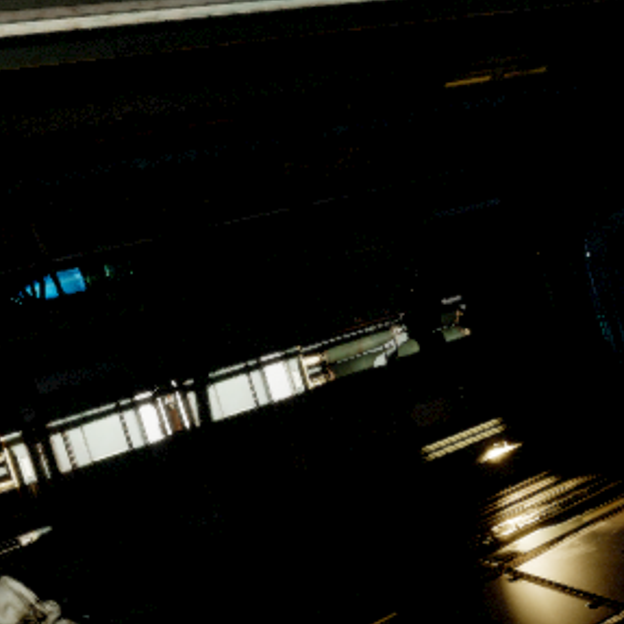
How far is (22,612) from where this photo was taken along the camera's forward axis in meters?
7.31

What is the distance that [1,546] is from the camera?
8.07 m

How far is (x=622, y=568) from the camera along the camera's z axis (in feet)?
18.7

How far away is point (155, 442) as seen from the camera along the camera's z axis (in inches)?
352

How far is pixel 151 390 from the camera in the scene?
355 inches

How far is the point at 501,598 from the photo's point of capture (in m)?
5.77
